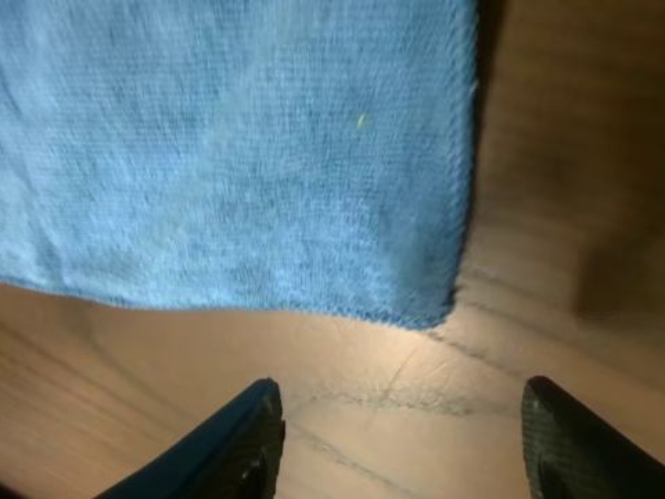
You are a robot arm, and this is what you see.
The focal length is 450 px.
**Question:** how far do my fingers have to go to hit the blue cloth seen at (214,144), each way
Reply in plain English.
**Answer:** 2.0 inches left, 1.8 inches up and 2.0 inches forward to get there.

